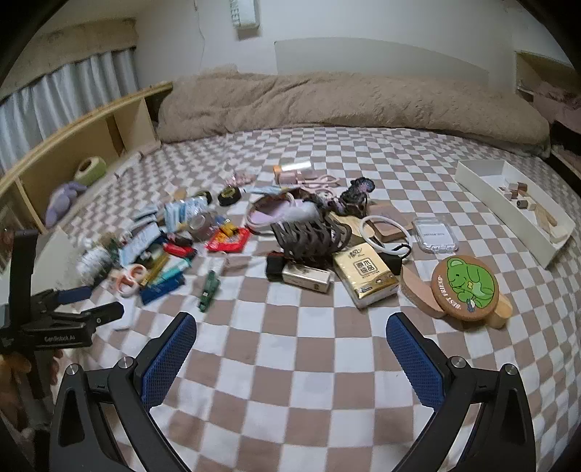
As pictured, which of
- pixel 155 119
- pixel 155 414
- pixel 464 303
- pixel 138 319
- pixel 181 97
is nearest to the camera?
pixel 155 414

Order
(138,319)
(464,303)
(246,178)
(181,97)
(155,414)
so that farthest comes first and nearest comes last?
(181,97)
(246,178)
(138,319)
(464,303)
(155,414)

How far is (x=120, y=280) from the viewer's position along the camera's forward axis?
295mm

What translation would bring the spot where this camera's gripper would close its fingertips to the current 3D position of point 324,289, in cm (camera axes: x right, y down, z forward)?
(3.6, 1.0, 13.0)

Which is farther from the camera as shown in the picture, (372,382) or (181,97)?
(181,97)

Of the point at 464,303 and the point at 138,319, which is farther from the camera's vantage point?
the point at 138,319

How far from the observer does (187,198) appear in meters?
0.486

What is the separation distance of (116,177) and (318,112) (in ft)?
2.687

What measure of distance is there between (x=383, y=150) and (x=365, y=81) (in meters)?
0.421

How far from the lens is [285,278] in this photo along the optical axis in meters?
0.274

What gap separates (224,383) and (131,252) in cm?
29.3

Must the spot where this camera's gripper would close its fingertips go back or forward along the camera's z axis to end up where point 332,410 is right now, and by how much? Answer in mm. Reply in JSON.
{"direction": "forward", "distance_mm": 35}

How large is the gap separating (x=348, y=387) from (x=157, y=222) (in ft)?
1.474

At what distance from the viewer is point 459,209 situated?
348 mm

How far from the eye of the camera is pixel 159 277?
1.011 feet

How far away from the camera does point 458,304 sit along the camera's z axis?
196 millimetres

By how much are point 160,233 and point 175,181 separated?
10.38 inches

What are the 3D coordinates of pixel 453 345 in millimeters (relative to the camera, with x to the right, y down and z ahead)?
(177, 105, 184)

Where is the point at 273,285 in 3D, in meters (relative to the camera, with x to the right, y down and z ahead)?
(-0.024, 0.044, 0.280)

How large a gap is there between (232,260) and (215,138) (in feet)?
2.298

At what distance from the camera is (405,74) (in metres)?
0.740

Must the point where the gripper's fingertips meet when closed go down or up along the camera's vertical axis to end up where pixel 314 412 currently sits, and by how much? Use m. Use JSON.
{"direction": "down", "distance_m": 0.111}

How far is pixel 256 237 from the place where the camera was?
353 millimetres

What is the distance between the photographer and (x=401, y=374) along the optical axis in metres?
0.177

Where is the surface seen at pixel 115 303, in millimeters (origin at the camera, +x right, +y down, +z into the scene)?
(-183, 55, 173)

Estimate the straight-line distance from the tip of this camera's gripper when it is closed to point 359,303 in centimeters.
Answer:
12.8

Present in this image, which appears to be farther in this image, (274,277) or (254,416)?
(274,277)
